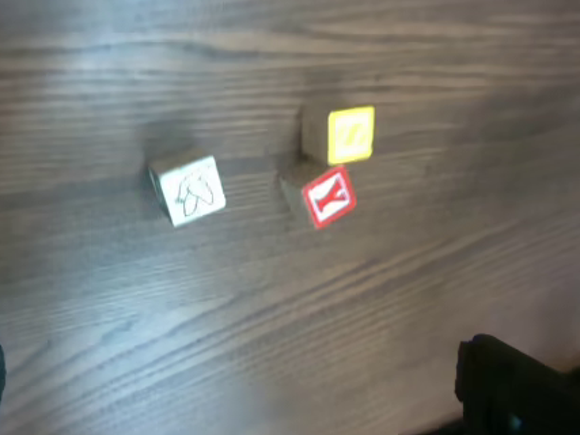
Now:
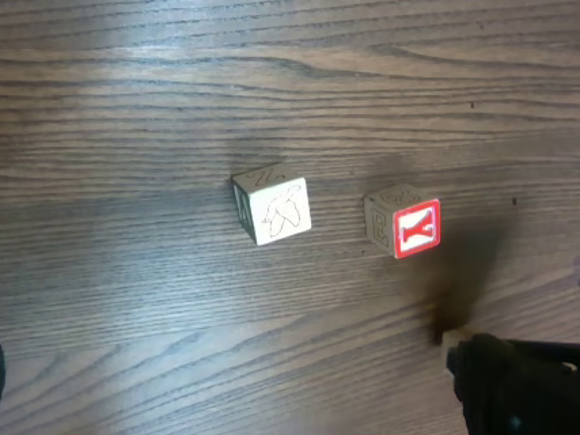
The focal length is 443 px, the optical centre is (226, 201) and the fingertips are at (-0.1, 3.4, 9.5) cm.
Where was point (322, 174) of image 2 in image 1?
[237, 154]
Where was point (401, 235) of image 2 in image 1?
[315, 206]
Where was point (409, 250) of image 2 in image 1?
[327, 219]
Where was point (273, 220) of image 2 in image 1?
[186, 200]
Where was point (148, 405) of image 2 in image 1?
[88, 399]
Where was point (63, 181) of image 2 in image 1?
out of view
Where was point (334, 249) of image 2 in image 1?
[258, 226]
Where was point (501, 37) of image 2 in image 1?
[396, 12]
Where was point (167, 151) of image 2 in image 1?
[76, 140]
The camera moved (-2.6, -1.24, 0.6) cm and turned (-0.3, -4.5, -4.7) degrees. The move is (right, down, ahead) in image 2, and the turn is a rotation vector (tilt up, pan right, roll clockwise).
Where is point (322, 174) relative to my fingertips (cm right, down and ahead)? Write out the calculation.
In image 1: (237, 154)
Lens distortion: small
Corrected for the turn = (237, 154) rotated by (0.3, 4.5, 4.7) degrees = (276, 154)
Disparity in x = 276 - 322 = -46 px
Pixels from centre = 276 - 226 = 50 px
Depth = (focal length × move right - pixels from centre × move ahead) / disparity = (443 × (-2.6) - 50 × 0.6) / (-46) = (-1151.8 - 30) / (-46) = -1181.8 / (-46) = 25.7 cm
Right of the camera = (x - centre x) × depth / focal length = (322 - 226) × 25.7 / 443 = 5.6 cm
Down from the camera = (y - centre y) × depth / focal length = (174 - 201) × 25.7 / 443 = -1.6 cm
From the fingertips = (right, down, depth) - fingertips = (5.6, -1.6, 25.7) - (-0.1, 3.4, 9.5) = (5.7, -5.0, 16.2) cm
Would the fingertips close on that exact spot? no
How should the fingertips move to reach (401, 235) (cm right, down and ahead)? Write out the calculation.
In image 1: (315, 206)
Lens distortion: small
Corrected for the turn = (315, 206) rotated by (0.3, 4.5, 4.7) degrees = (351, 213)
Disparity in x = 351 - 401 = -50 px
Pixels from centre = 351 - 226 = 125 px
Depth = (focal length × move right - pixels from centre × move ahead) / disparity = (443 × (-2.6) - 125 × 0.6) / (-50) = (-1151.8 - 75) / (-50) = -1226.8 / (-50) = 24.5 cm
Right of the camera = (x - centre x) × depth / focal length = (401 - 226) × 24.5 / 443 = 9.7 cm
Down from the camera = (y - centre y) × depth / focal length = (235 - 201) × 24.5 / 443 = 1.9 cm
From the fingertips = (right, down, depth) - fingertips = (9.7, 1.9, 24.5) - (-0.1, 3.4, 9.5) = (9.8, -1.5, 15.0) cm
Would the fingertips close on that exact spot? no
